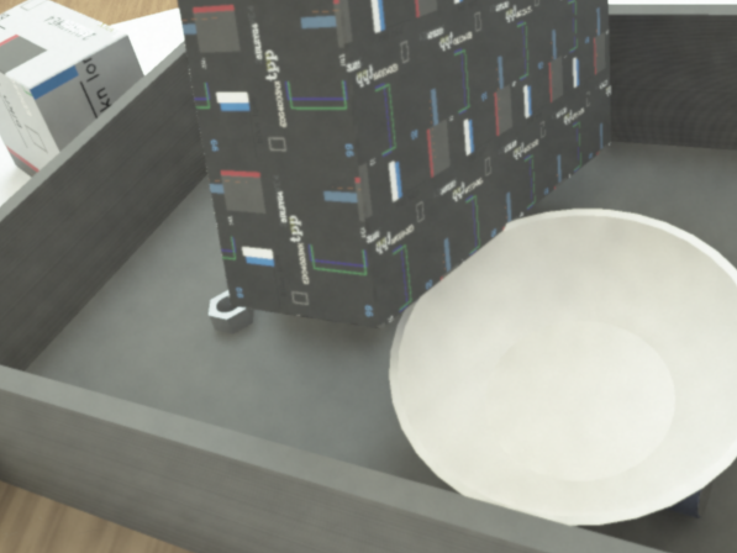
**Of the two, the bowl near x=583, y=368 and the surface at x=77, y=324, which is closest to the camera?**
bowl near x=583, y=368

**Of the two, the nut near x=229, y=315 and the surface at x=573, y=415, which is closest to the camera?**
surface at x=573, y=415

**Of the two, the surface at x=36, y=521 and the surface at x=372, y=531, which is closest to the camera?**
surface at x=372, y=531

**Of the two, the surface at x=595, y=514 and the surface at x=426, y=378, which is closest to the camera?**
surface at x=595, y=514

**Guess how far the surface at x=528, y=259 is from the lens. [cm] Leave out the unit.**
38.3

